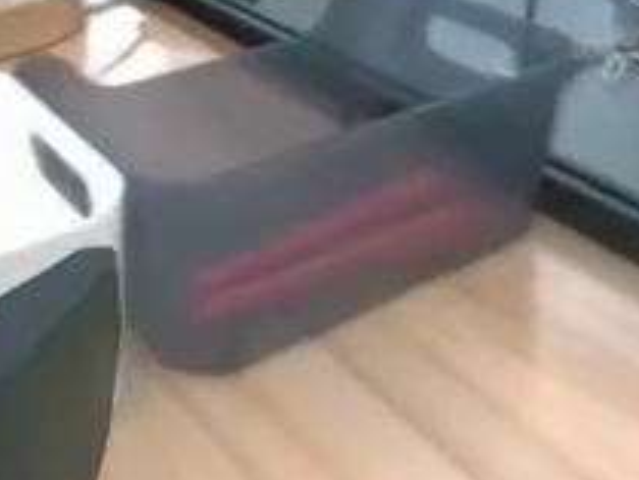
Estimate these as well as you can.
[request] What's the camera-distance offset of the point at (515, 429) beyond the point at (87, 362)? (Unit: inches) Just the number.
[reply] 9.4
[request] How far away from the viewer does the point at (184, 169) sit? (Unit: inches) Just the number.
[reply] 18.5
[request] Are the camera and the point at (304, 478) separated by more than 6.8in? Return a boolean.
[reply] true
[request] So how far away from us is the point at (111, 32) in this picture? (Unit: inches) Just the number.
[reply] 24.7
[request] Quick check: how far is the point at (304, 478) from the point at (184, 169)? (Unit: inches) Just the number.
[reply] 7.7
[request] So how far away from us is the point at (582, 291) in this picture? (Unit: inches) Just the number.
[reply] 15.5
[request] Given 7in, is the point at (10, 191) nearer the camera than that? Return a boolean.
[reply] false
